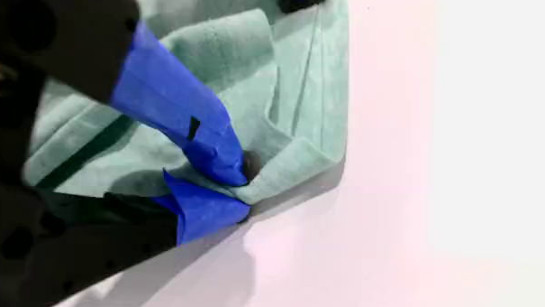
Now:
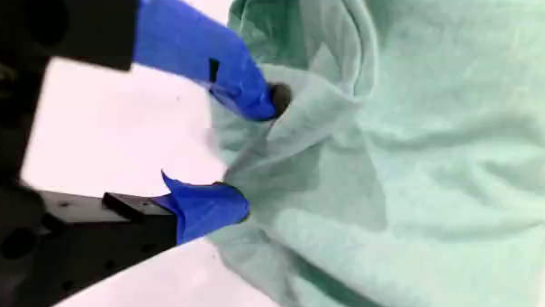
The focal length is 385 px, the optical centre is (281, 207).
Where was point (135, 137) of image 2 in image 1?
out of view
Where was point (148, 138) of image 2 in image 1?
out of view
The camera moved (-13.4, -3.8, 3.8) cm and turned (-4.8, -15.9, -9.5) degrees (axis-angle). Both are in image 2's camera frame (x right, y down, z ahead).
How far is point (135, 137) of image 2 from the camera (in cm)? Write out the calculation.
Same point in image 1: out of view, so can't triangulate
Depth by eye ≈ 32.9 cm
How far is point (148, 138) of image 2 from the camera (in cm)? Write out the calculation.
Same point in image 1: out of view, so can't triangulate
Depth by eye ≈ 32.1 cm
